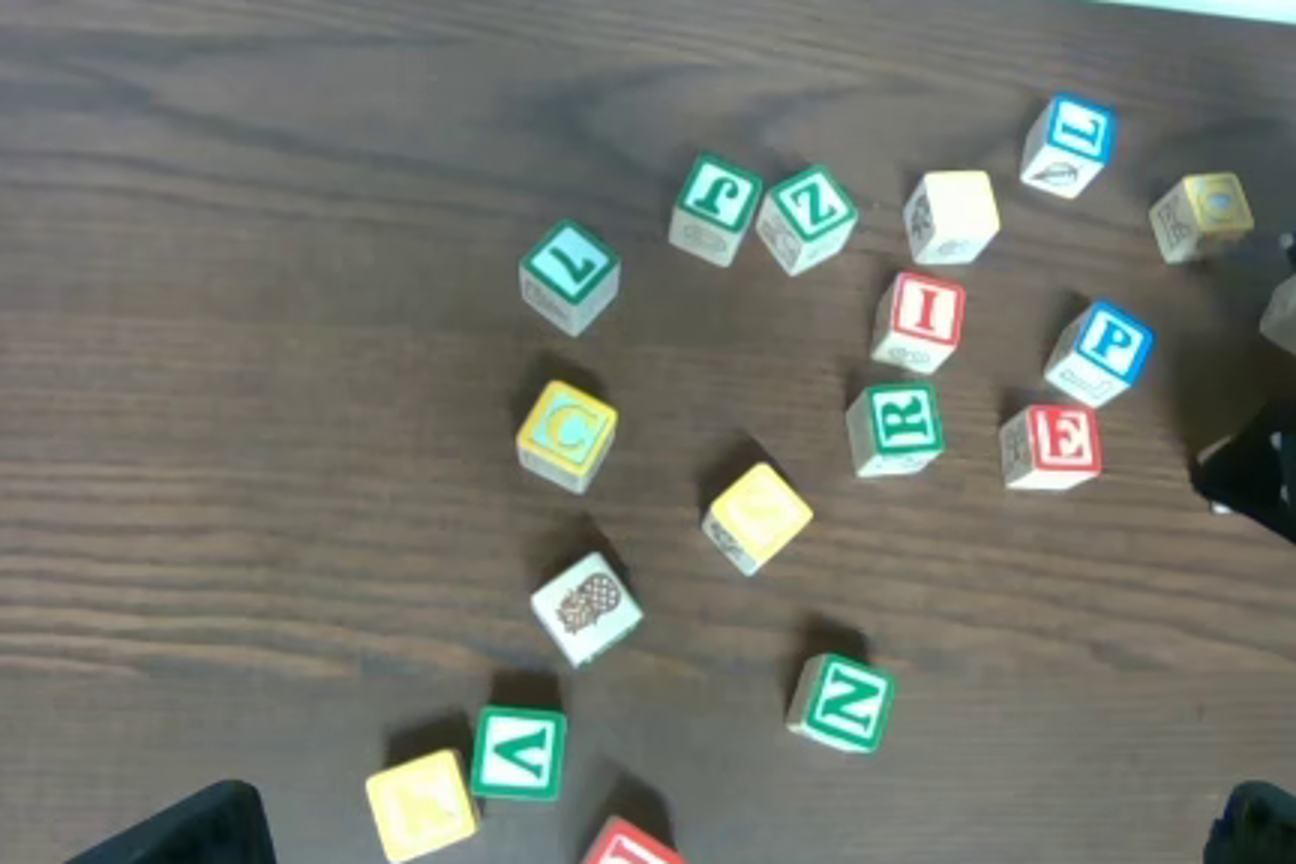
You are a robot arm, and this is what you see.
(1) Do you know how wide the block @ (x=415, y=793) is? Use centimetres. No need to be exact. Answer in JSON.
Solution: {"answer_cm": 3}
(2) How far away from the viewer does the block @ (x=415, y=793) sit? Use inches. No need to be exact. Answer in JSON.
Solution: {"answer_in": 13}
